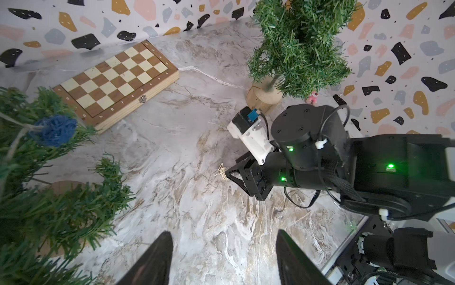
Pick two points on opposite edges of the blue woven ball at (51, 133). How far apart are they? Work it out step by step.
Physical span ≈ 2.8 cm
Edge pixels: (48, 145), (58, 115)
Apparent span = √((58 - 48)² + (145 - 115)²) = 32 px
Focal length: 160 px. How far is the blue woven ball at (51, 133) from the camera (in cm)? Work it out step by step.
Depth = focal length × physical span / apparent span = 160 × 2.8 / 32 = 14.0 cm
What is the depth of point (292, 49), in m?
0.25
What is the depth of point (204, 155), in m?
0.39
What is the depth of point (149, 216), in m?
0.32
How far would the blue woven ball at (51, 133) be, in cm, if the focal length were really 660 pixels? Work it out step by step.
Depth = focal length × physical span / apparent span = 660 × 2.8 / 32 = 57.7 cm
